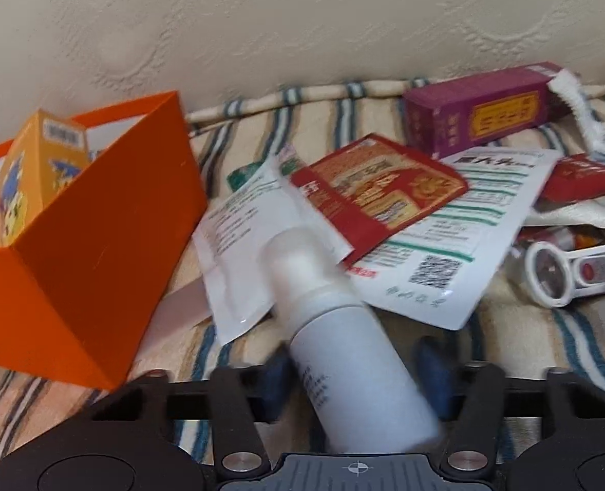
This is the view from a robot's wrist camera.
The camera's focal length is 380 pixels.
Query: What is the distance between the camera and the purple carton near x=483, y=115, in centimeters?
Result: 24.4 cm
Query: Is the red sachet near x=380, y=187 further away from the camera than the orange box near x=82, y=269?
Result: yes
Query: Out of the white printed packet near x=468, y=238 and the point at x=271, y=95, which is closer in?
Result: the white printed packet near x=468, y=238
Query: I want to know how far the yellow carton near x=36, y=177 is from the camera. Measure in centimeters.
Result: 16.4 cm
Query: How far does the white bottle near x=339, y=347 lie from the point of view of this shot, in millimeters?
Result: 117 mm
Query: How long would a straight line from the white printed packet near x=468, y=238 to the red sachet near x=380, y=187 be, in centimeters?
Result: 7.0 cm
